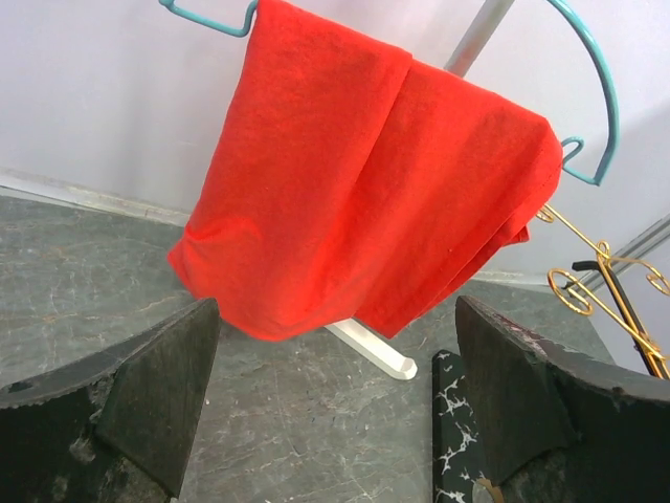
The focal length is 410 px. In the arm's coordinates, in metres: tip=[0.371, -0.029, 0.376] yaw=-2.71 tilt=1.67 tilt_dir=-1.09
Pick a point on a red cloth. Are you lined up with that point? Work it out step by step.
Red cloth: at (371, 175)
Going straight down, the gripper lands: below the image
Error right in the image ≈ 0.062 m
Error up in the image ≈ 0.214 m
Image right, in the arm's axes = (cos(yaw), sin(yaw)) = (cos(-2.71), sin(-2.71)) = (-0.908, -0.418)
Image up, in the arm's axes = (-sin(yaw), cos(yaw)) = (0.418, -0.908)
Move = error right × image right + error up × image up = 0.062 × (-0.908, -0.418) + 0.214 × (0.418, -0.908) = (0.033, -0.220) m
Target = tip + move = (0.371, -0.029) + (0.033, -0.220) = (0.404, -0.249) m
Length of the move = √(0.033² + (-0.220)²) = 0.222 m
Lined up (within 0.02 m)? 0.222 ≥ 0.02, so no
